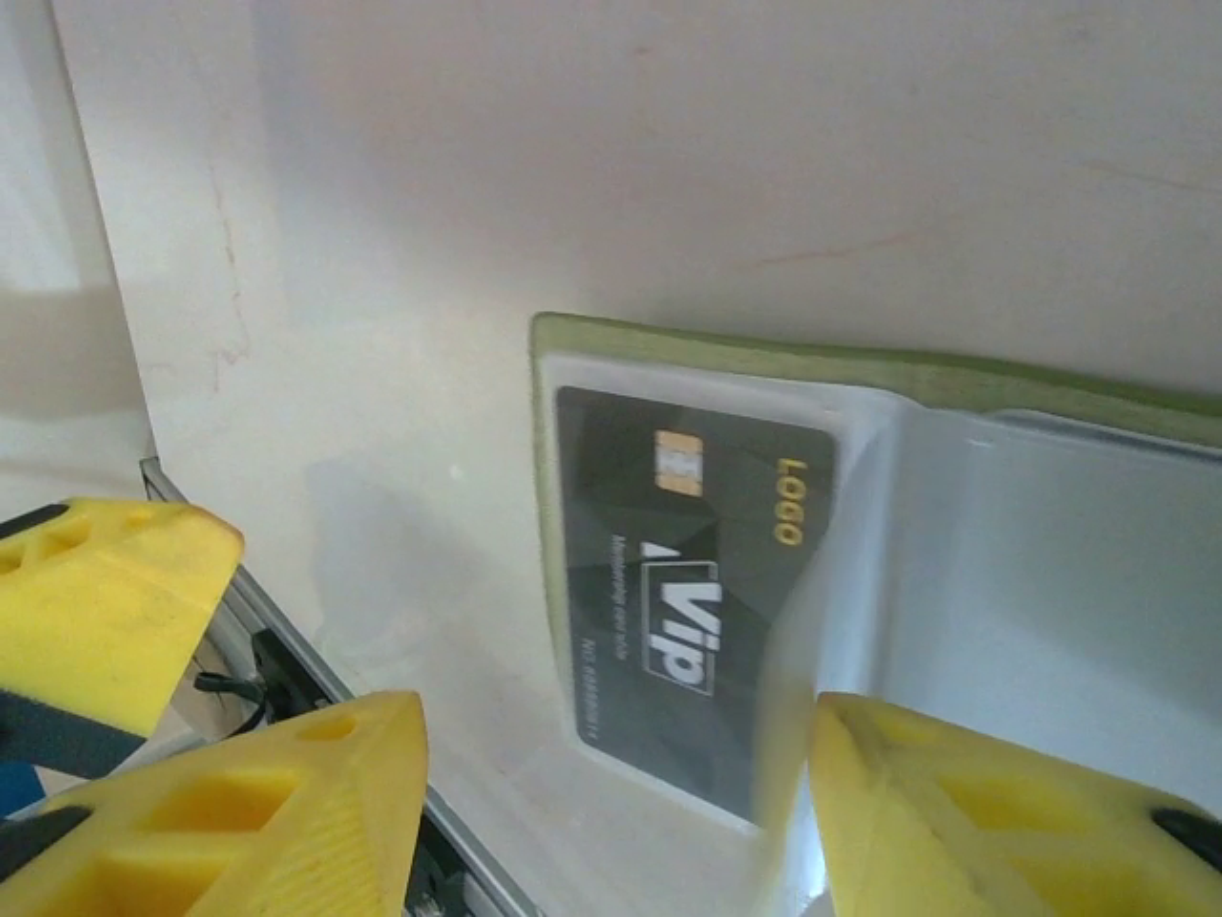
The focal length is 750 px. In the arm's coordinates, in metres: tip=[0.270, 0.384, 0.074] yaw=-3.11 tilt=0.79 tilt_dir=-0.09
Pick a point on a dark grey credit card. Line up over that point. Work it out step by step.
Dark grey credit card: at (697, 511)
Where the gripper would land: (811, 593)
Offset right in the image ≈ -0.021 m
Offset up in the image ≈ 0.009 m
Image right, in the arm's axes = (cos(yaw), sin(yaw)) = (cos(-3.11), sin(-3.11)) = (-1.000, -0.032)
Image up, in the arm's axes = (-sin(yaw), cos(yaw)) = (0.032, -1.000)
Move = offset right × image right + offset up × image up = -0.021 × (-1.000, -0.032) + 0.009 × (0.032, -1.000) = (0.021, -0.008) m
New position = tip + move = (0.270, 0.384) + (0.021, -0.008) = (0.291, 0.376) m
Distance to move = √(0.021² + (-0.008)²) = 0.022 m
Lined up to begin with (within 0.02 m)? 0.022 ≥ 0.02, so no
